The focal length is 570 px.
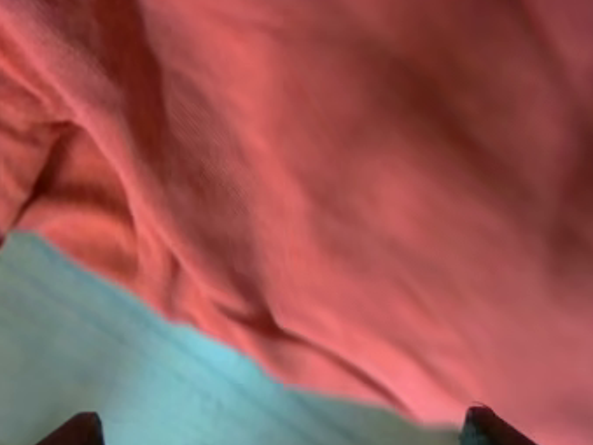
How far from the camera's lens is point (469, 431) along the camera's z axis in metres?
0.091

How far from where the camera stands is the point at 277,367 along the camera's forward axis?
168mm

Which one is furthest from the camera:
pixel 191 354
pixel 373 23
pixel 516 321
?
pixel 191 354

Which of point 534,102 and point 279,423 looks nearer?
point 534,102

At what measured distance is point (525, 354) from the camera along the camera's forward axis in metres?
0.150

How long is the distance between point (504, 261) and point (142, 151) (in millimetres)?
96

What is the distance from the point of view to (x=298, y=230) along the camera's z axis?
0.490ft

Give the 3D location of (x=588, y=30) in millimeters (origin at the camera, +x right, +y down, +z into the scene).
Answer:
(59, -39, 118)

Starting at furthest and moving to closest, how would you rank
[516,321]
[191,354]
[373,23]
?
[191,354]
[516,321]
[373,23]

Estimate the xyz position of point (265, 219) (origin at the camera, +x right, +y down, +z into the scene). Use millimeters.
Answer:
(-8, -1, 151)

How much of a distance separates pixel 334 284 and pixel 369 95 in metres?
0.050

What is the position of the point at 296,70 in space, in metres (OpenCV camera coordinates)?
(0.000, -0.035, 0.135)

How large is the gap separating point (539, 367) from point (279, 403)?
7.9cm

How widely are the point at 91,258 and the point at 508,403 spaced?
128mm

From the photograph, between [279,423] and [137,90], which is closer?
[137,90]

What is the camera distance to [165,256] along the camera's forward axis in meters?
0.161

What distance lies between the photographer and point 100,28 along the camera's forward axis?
0.136 meters

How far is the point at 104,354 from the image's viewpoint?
188mm

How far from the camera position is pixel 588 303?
141 millimetres

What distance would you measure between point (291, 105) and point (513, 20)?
51 mm

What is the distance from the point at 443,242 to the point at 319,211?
1.26 inches

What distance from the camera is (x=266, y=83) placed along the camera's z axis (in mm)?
137
